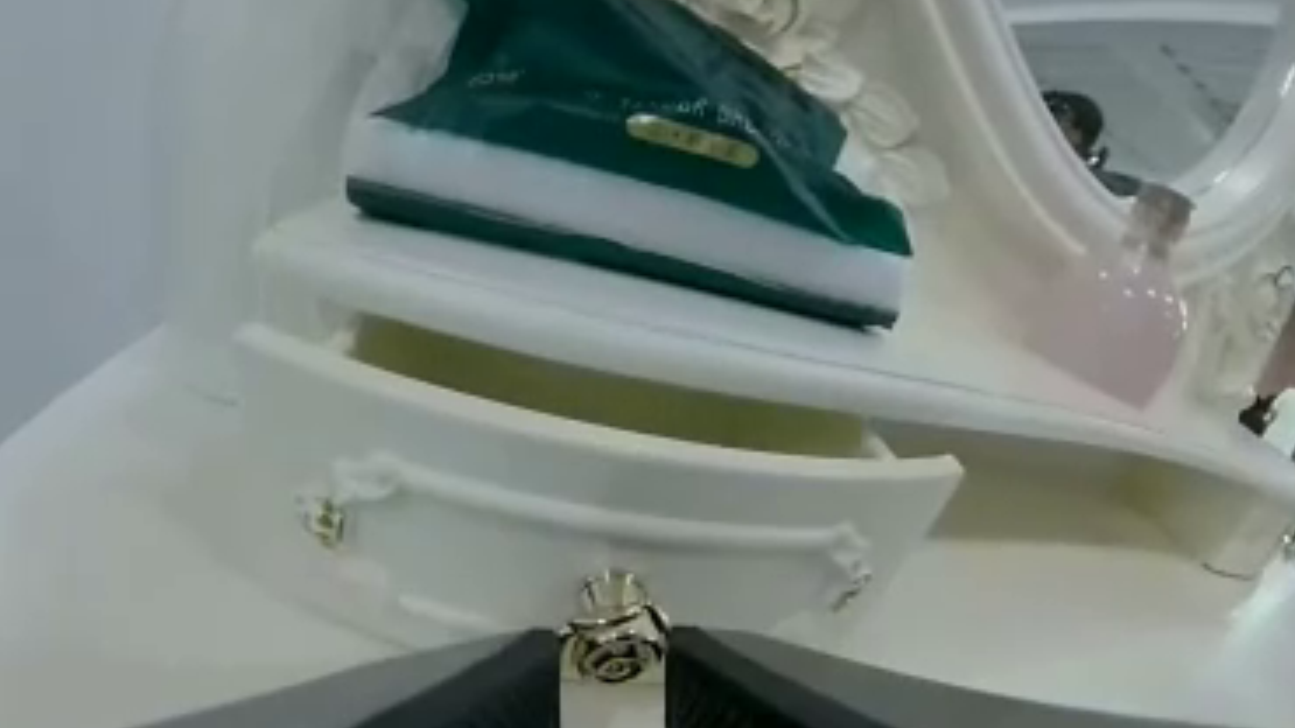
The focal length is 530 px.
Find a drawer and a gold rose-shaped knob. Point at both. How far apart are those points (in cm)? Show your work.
Drawer: at (418, 512), depth ≈ 10.4 cm
Gold rose-shaped knob: at (621, 635), depth ≈ 10.5 cm
Offset across the image ≈ 5.0 cm
Depth offset = 10.5 - 10.4 = 0.1 cm
Total distance = √(offset across the image² + depth offset²) = √(5.0² + 0.1²) = 5.0 cm
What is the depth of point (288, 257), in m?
0.11
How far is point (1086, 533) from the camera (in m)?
0.26
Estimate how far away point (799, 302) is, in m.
0.14
